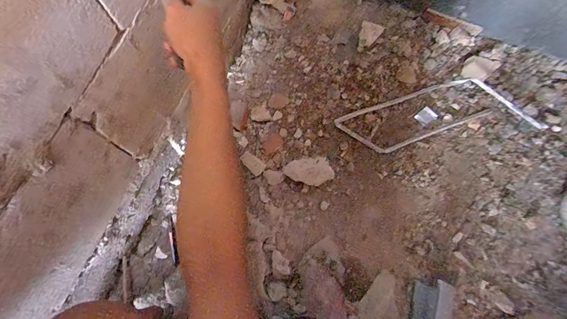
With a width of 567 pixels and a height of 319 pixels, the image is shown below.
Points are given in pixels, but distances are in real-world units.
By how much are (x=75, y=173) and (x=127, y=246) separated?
0.878 feet

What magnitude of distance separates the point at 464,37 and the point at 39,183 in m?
0.960

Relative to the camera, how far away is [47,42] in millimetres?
296

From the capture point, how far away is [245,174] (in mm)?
698

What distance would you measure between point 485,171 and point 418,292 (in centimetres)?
34.8

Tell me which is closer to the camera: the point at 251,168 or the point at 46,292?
the point at 46,292

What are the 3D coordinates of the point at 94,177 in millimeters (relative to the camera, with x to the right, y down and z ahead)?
(-280, 26, 432)

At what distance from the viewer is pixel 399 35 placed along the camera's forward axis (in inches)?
31.53

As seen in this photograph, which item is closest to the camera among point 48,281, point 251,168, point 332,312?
point 48,281

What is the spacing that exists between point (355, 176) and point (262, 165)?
0.756ft

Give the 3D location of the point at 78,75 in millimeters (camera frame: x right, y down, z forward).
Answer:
(-241, -98, 343)

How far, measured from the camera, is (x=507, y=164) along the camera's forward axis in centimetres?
71.9

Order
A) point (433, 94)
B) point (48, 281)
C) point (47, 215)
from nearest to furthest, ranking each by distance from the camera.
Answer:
point (47, 215)
point (48, 281)
point (433, 94)

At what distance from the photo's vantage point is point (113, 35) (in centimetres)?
37.0

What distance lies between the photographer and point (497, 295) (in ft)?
2.054

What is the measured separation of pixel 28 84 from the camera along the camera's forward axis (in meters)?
0.293

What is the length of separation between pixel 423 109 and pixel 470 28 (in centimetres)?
25.5

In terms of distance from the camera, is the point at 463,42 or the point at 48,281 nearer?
the point at 48,281

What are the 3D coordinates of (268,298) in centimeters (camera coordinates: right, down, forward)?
(-3.0, 28.0, 59.3)

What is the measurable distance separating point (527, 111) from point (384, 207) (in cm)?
45.2

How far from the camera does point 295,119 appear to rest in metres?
0.753

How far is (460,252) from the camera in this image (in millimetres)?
677
